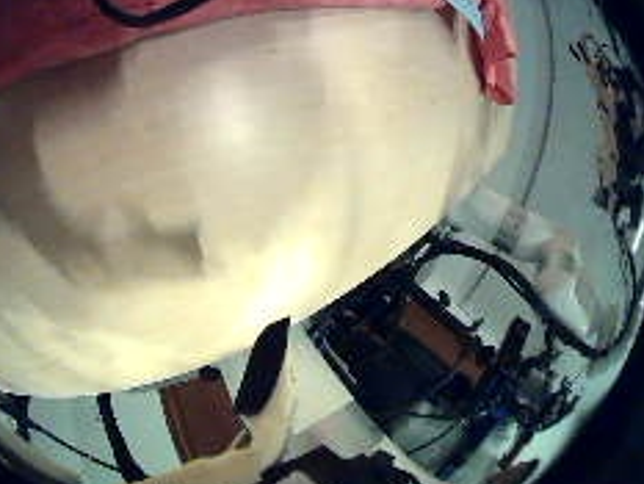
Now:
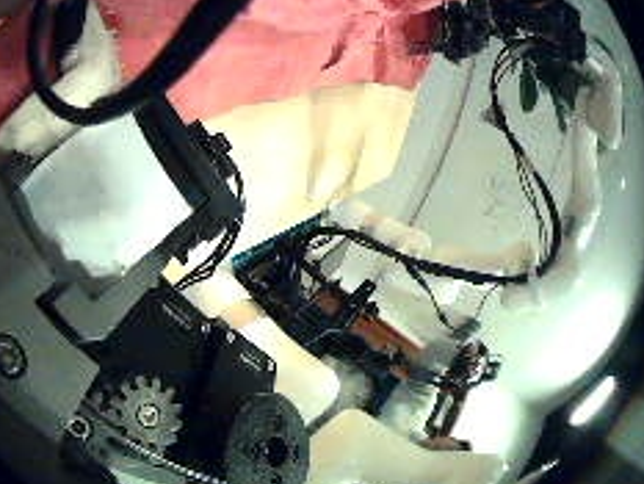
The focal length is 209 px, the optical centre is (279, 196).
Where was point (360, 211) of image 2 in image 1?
[496, 206]
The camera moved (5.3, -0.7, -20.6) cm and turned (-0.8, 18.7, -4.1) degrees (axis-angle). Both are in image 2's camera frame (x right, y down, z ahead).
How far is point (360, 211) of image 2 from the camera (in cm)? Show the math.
In image 1: (496, 206)
Lens distortion: too large to triangulate
Estimated depth: about 58.9 cm
